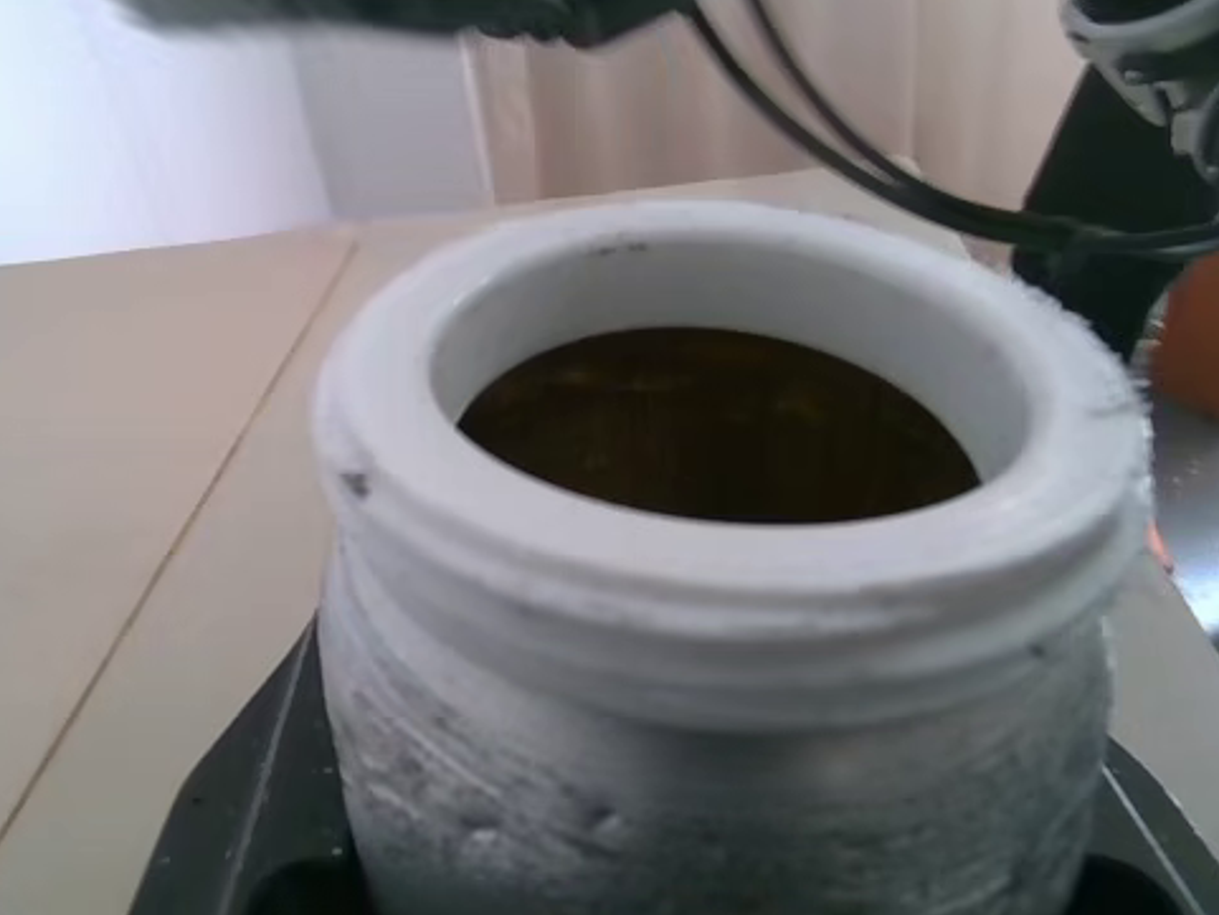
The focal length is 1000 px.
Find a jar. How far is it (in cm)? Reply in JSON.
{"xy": [728, 680], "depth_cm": 5.0}
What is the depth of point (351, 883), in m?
0.06
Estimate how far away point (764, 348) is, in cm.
6.9
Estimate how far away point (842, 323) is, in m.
0.07
